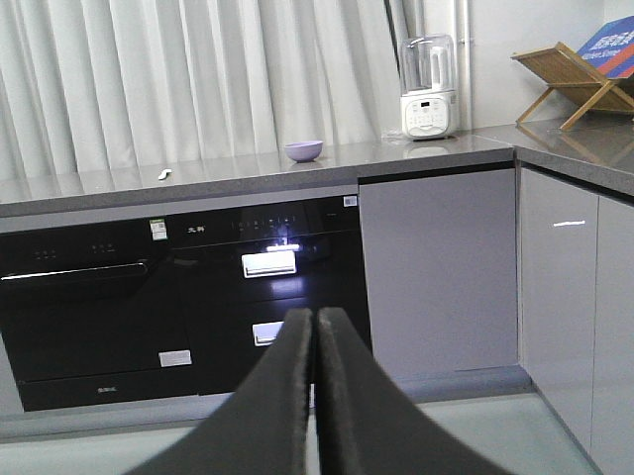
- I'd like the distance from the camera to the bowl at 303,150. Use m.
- 1.58 meters.
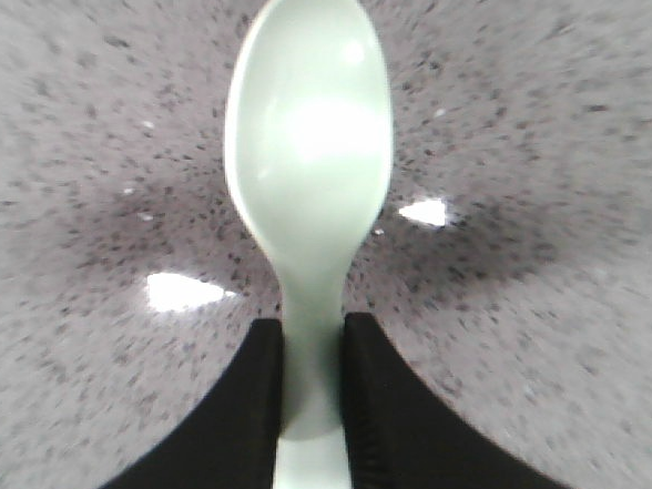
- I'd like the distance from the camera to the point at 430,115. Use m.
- 0.16 meters.
